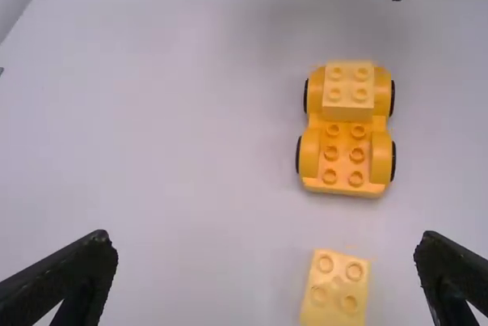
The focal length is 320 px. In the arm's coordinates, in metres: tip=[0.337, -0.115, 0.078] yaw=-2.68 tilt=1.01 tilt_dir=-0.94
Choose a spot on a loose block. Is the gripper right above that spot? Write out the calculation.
Loose block: pixel (336, 289)
Where the gripper would land: (308, 280)
Offset right in the picture: about 0.014 m
Offset up in the picture: about -0.005 m
Picture right, in the arm's axes = (cos(yaw), sin(yaw)) = (cos(-2.68), sin(-2.68)) = (-0.895, -0.445)
Picture up, in the arm's axes = (-sin(yaw), cos(yaw)) = (0.445, -0.895)
Move = offset right * picture right + offset up * picture up = 0.014 * (-0.895, -0.445) + (-0.005) * (0.445, -0.895) = (-0.015, -0.002) m
Goal = tip + move = (0.337, -0.115) + (-0.015, -0.002) = (0.322, -0.117) m
Distance to move = sqrt((-0.015)^2 + (-0.002)^2) = 0.015 m
Lined up (within 0.02 m)? 0.015 < 0.02, so yes
